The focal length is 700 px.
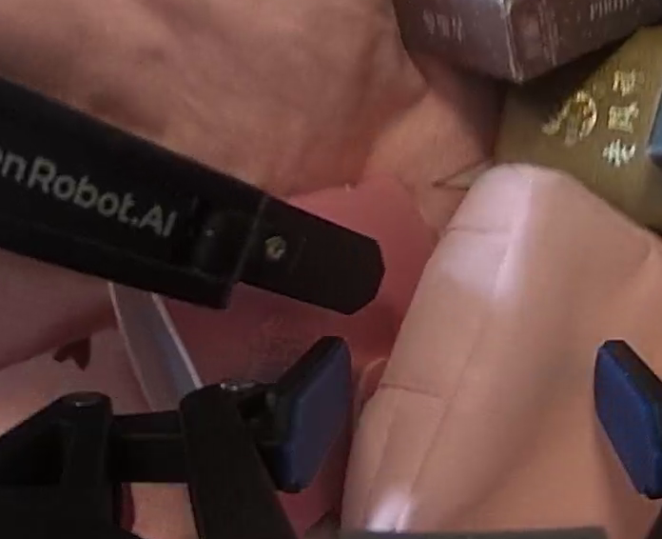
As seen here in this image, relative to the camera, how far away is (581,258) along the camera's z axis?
13.3 cm

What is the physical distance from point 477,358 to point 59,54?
12.7 cm

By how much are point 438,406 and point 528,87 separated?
3.82 inches

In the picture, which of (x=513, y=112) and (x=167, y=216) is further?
(x=513, y=112)

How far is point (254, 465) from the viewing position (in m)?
0.080

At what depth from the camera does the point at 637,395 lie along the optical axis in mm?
98

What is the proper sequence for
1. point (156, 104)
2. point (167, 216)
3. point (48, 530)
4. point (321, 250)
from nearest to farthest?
1. point (48, 530)
2. point (167, 216)
3. point (321, 250)
4. point (156, 104)

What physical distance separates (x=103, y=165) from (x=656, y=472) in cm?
9.5

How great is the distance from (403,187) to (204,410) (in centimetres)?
11.6

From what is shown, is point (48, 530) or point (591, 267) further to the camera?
point (591, 267)

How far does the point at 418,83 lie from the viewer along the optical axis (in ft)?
0.644

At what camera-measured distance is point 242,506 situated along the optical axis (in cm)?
7.2

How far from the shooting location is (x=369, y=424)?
0.436ft

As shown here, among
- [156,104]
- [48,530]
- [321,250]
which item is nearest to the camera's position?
[48,530]

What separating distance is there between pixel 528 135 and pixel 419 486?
0.099 meters

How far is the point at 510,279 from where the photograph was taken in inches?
5.03

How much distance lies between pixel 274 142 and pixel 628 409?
0.117 metres

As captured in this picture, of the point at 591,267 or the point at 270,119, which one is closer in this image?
the point at 591,267

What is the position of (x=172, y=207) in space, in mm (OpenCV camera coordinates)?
(-27, -10, 120)

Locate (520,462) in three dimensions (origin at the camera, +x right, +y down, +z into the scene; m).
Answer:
(0.034, 0.037, 0.127)

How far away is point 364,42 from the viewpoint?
18.5 cm

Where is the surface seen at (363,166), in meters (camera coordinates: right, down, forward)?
(0.009, -0.029, 0.202)

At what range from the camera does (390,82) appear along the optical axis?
0.194m
